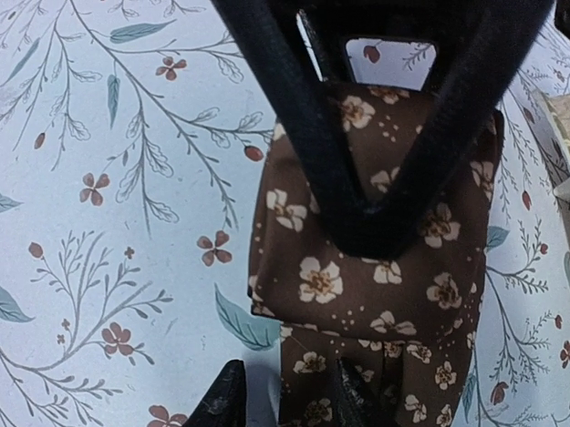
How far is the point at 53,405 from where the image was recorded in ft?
0.27

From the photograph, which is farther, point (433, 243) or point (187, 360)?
point (187, 360)

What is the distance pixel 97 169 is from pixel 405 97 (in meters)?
0.11

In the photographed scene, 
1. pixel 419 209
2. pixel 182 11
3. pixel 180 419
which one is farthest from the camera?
pixel 182 11

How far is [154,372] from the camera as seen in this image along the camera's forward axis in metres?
0.09

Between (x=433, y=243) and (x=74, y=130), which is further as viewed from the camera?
(x=74, y=130)

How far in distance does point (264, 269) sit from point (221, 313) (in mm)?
37

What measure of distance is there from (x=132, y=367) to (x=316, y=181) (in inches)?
3.51

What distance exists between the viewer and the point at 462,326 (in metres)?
0.09

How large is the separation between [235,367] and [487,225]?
0.08m

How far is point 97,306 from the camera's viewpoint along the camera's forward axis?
0.312ft

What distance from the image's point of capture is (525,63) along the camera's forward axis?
161mm

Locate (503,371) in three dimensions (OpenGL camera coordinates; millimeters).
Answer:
(100, -73, -105)

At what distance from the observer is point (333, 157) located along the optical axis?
66 mm

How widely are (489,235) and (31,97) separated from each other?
229mm

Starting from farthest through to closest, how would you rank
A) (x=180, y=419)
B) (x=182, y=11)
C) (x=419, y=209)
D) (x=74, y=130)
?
(x=182, y=11) > (x=74, y=130) > (x=180, y=419) > (x=419, y=209)

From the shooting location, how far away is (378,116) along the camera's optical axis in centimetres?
6.9

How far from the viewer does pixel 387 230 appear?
0.230 feet

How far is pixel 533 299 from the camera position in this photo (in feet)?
0.38

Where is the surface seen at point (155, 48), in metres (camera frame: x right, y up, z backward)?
(-0.061, 0.078, -0.125)

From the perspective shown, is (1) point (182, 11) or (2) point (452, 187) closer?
(2) point (452, 187)

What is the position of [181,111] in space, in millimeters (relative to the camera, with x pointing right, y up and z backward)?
(-42, 42, -118)

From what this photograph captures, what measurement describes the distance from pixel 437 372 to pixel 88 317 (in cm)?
12.5
